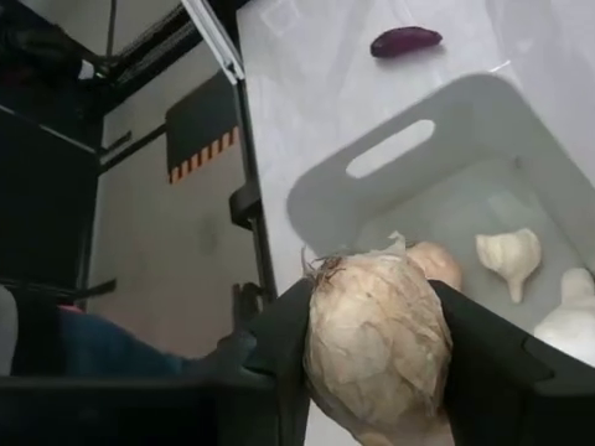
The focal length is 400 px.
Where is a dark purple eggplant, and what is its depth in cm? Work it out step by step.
Position in the image: (405, 39)
Edge pixels: (371, 49), (434, 31)
Size in pixels = √((434 - 371)² + (49 - 31)²) = 66 px
Physical size ≈ 5.3 cm
Distance from the camera = focal length · physical size / size in pixels = 400 · 5.3 / 66 = 32.1 cm
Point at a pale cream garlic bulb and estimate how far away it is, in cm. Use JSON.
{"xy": [378, 341], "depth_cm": 8.2}
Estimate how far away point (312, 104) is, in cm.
37.9
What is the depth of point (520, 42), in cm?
29.5
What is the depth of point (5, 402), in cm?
3.5
